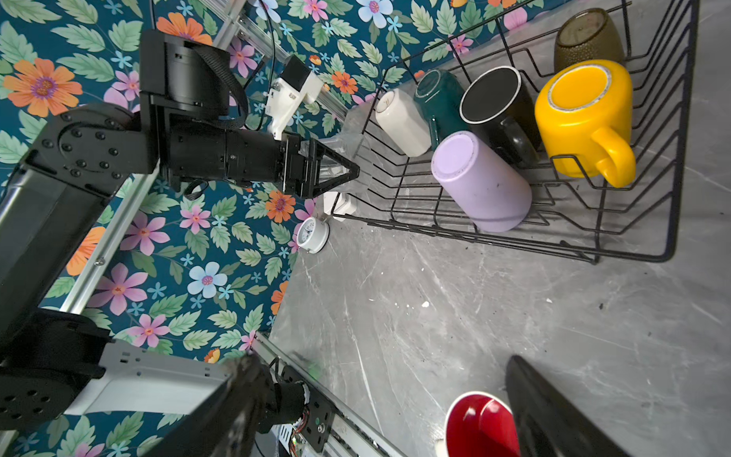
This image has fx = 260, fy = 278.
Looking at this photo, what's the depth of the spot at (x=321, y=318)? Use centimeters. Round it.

Maybe 62 cm.

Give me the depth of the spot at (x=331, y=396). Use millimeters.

The depth is 513 mm.

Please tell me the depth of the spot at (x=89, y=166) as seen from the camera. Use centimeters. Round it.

Estimated at 24 cm.

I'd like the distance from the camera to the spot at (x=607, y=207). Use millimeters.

I'd estimate 295 mm.

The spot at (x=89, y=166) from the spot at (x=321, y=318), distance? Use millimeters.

Best guess: 469 mm.

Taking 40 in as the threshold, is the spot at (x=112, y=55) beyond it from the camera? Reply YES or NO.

NO

